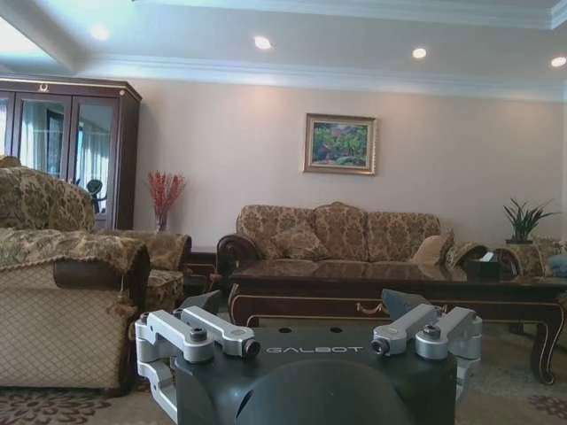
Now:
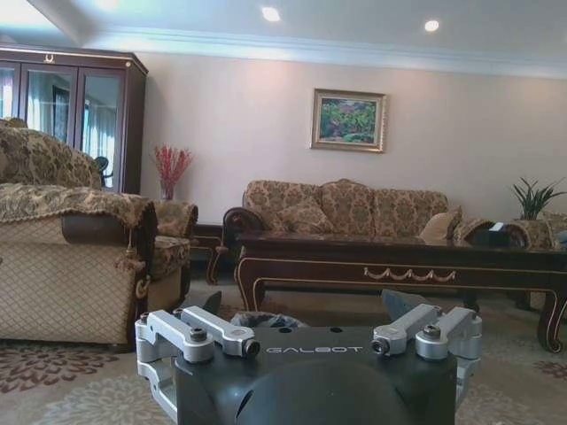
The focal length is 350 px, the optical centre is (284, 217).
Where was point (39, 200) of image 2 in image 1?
[31, 247]
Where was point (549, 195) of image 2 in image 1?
[539, 215]
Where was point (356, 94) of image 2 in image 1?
[347, 118]
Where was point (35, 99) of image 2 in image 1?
[29, 127]
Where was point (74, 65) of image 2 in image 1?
[69, 93]
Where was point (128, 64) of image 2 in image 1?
[121, 92]
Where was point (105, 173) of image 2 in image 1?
[99, 196]
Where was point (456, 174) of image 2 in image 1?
[448, 196]
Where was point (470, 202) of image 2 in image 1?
[462, 223]
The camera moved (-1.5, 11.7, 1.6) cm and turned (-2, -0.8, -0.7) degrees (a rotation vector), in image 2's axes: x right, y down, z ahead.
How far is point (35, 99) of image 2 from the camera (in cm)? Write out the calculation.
In image 1: (29, 127)
Lens distortion: small
With the camera's turn undone = (29, 127) rotated by (2, 0.8, 0.7) degrees = (35, 112)
Shift in y = 112 - 99 = 13 px
Pixels from centre = 112 - 217 = -105 px
Depth = (focal length * move down - pixels from centre * move ahead) / shift = (350 * 11.7 - (-105) * 1.6) / 13 = (4095 - (-168)) / 13 = 4263 / 13 = 327.9 cm
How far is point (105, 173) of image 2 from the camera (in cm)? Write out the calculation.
In image 1: (99, 196)
Lens distortion: small
With the camera's turn undone = (99, 196) rotated by (2, 0.8, 0.7) degrees = (105, 182)
Shift in y = 182 - 173 = 9 px, too small to triangulate
Estimated depth: about 319.3 cm
